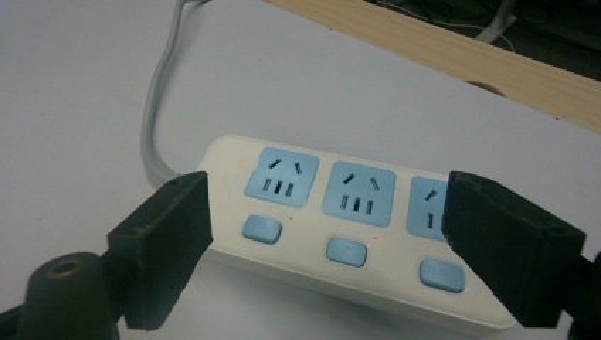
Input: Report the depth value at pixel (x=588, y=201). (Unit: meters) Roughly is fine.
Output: 0.18 meters.
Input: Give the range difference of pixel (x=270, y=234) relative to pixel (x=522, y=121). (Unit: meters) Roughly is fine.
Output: -0.07 meters.
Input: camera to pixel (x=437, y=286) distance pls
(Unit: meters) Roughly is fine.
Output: 0.13 meters.
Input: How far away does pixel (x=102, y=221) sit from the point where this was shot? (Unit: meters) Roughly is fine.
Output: 0.19 meters.
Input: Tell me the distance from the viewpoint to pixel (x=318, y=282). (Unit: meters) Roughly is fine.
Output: 0.14 meters.
